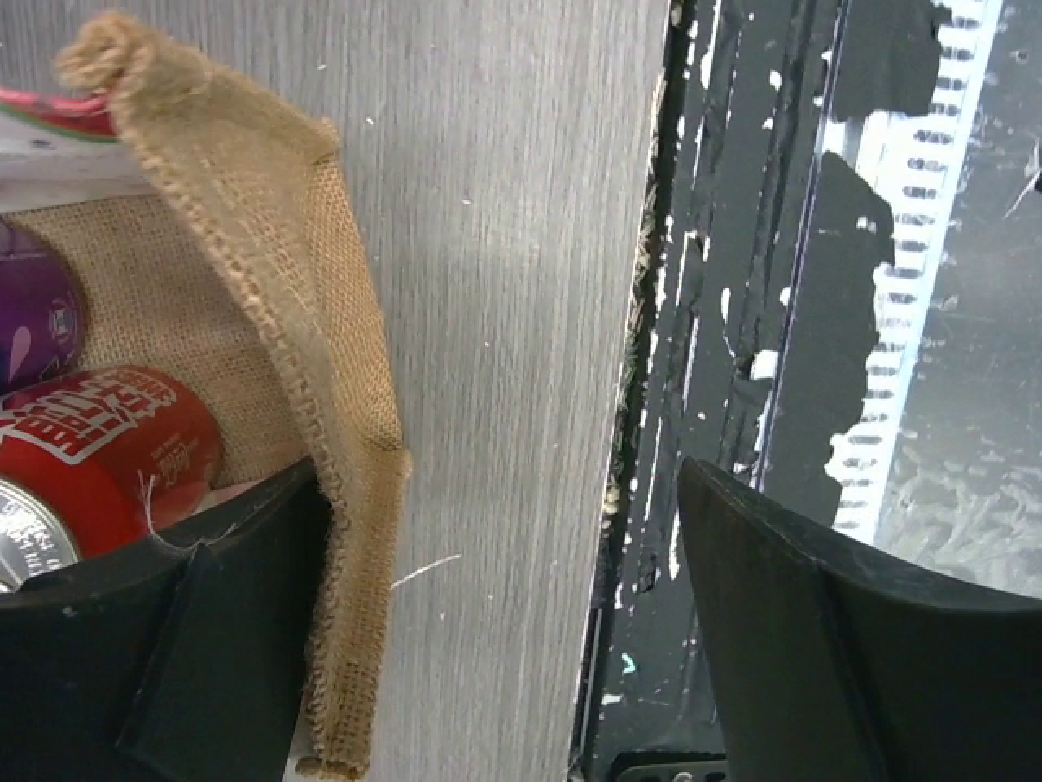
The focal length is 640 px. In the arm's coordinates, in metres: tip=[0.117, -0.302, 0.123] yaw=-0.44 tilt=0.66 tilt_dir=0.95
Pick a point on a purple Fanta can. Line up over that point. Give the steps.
Purple Fanta can: at (41, 305)
Spot straight below the gripper: (476, 368)
Error right in the picture ≈ -0.136 m
Error up in the picture ≈ 0.031 m
Picture right, in the arm's axes = (cos(yaw), sin(yaw)) = (cos(-0.44), sin(-0.44)) = (0.905, -0.426)
Picture up, in the arm's axes = (-sin(yaw), cos(yaw)) = (0.426, 0.905)
Move = error right × picture right + error up × picture up = -0.136 × (0.905, -0.426) + 0.031 × (0.426, 0.905) = (-0.110, 0.086) m
Goal = tip + move = (0.117, -0.302) + (-0.110, 0.086) = (0.007, -0.216) m
Length of the move = √((-0.110)² + 0.086²) = 0.140 m
Lined up already (within 0.02 m)? 0.140 ≥ 0.02, so no
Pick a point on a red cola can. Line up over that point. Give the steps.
Red cola can: at (109, 452)
Spot straight below the gripper: (476, 368)
Error right in the picture ≈ -0.102 m
Error up in the picture ≈ -0.003 m
Picture right, in the arm's axes = (cos(yaw), sin(yaw)) = (cos(-0.44), sin(-0.44)) = (0.905, -0.426)
Picture up, in the arm's axes = (-sin(yaw), cos(yaw)) = (0.426, 0.905)
Move = error right × picture right + error up × picture up = -0.102 × (0.905, -0.426) + (-0.003) × (0.426, 0.905) = (-0.094, 0.041) m
Goal = tip + move = (0.117, -0.302) + (-0.094, 0.041) = (0.023, -0.261) m
Length of the move = √((-0.094)² + 0.041²) = 0.103 m
Lined up already (within 0.02 m)? 0.103 ≥ 0.02, so no
